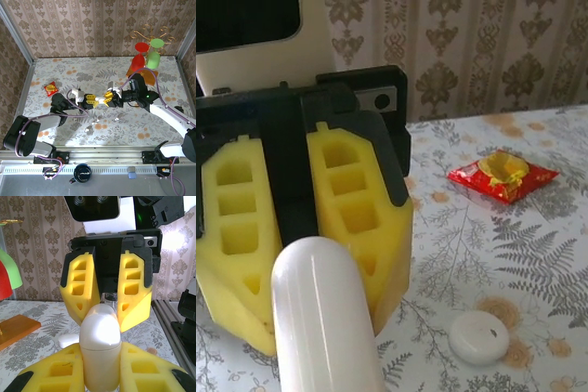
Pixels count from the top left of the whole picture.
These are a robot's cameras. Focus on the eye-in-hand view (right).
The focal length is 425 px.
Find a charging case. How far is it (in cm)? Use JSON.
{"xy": [326, 379], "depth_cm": 8.1}
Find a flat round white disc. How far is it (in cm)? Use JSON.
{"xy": [479, 337], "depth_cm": 35.0}
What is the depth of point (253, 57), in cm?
15.0
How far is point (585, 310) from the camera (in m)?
0.385
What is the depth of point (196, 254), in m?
0.114
